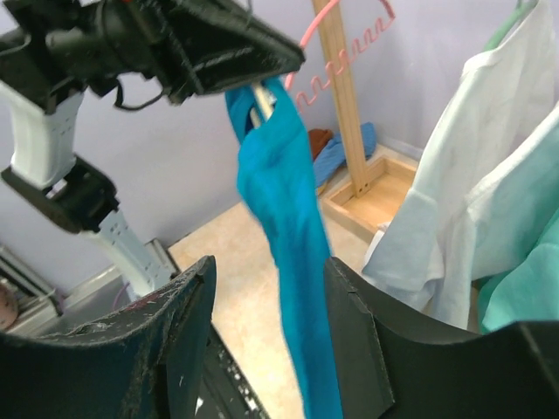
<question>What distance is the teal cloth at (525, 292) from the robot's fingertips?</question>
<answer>Approximately 0.314 metres</answer>
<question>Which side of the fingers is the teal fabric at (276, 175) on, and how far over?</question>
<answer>Right 0.002 metres</answer>
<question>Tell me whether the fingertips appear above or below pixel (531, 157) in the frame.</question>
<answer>Below</answer>
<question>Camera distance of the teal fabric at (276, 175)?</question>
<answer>Approximately 0.193 metres</answer>
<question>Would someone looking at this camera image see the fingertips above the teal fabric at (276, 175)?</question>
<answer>No</answer>
